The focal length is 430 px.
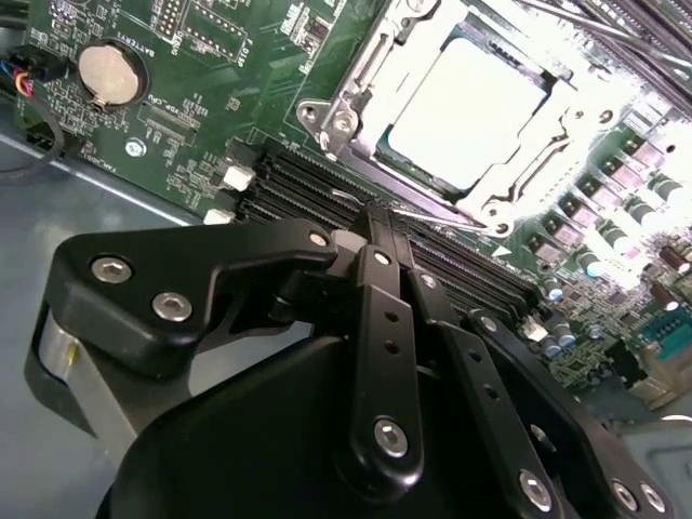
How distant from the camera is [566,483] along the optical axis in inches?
3.27

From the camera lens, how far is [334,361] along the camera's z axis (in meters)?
0.083

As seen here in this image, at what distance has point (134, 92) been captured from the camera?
150 mm

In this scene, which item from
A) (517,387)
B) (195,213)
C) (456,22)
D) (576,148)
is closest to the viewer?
(517,387)

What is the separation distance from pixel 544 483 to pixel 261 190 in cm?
13.6

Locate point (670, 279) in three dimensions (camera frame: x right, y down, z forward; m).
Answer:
(0.152, 0.010, 0.197)

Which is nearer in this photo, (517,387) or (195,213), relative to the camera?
(517,387)

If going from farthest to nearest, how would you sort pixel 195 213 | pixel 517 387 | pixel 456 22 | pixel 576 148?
pixel 195 213 → pixel 576 148 → pixel 456 22 → pixel 517 387

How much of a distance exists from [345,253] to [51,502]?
271 millimetres

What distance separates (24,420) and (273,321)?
0.752 feet

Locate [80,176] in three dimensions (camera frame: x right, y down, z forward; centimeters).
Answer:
(-10.3, -3.2, 16.6)

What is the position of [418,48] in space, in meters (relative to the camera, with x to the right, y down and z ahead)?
(0.024, -0.068, 0.139)

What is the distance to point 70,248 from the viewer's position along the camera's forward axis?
0.237 feet

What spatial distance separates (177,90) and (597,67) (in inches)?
5.83

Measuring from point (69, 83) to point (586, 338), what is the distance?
0.258 m

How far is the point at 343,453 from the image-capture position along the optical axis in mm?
61

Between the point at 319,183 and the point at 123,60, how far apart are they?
0.080m

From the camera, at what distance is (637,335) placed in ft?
0.716

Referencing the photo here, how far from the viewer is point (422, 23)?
5.33 inches

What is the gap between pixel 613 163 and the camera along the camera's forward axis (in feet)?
0.541

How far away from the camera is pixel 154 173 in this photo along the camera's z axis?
0.173 metres

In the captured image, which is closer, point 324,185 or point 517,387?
point 517,387
